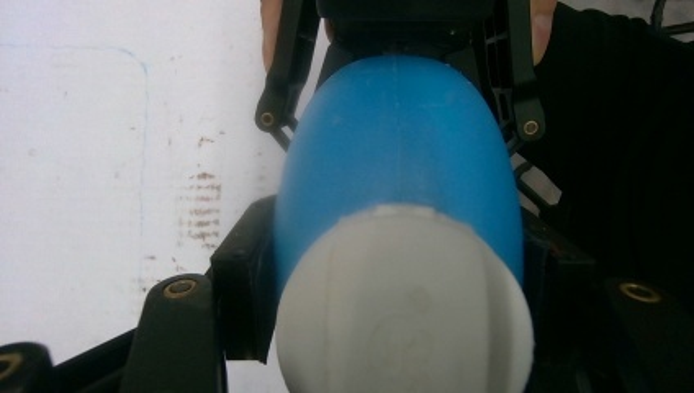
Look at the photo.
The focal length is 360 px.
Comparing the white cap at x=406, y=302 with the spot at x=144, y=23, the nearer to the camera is the white cap at x=406, y=302.
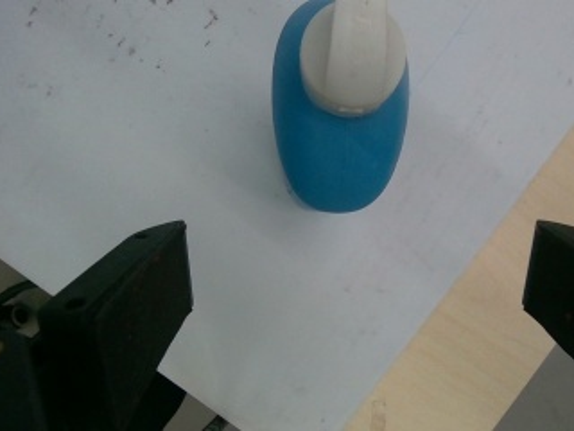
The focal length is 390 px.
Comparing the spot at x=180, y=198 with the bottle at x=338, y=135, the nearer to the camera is the bottle at x=338, y=135.
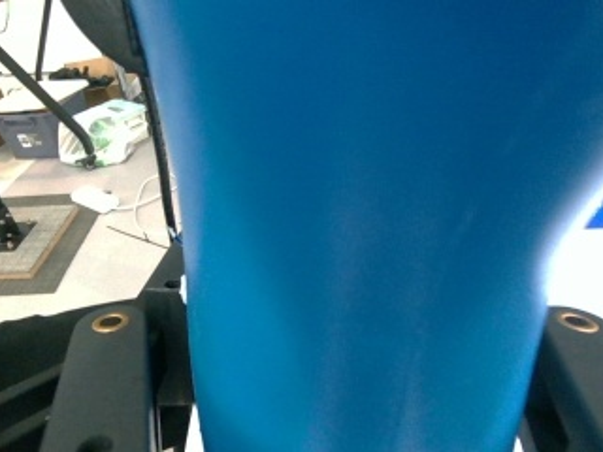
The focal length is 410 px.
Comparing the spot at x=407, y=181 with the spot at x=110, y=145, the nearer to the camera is the spot at x=407, y=181.
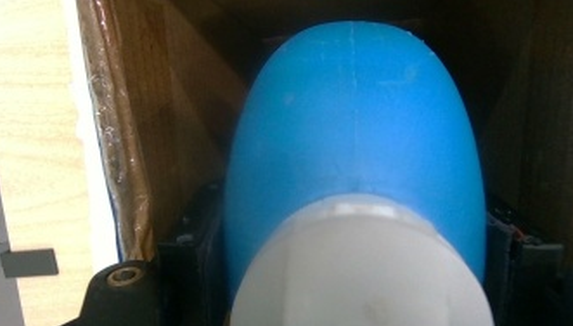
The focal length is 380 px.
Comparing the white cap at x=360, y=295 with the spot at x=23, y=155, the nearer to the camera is the white cap at x=360, y=295.
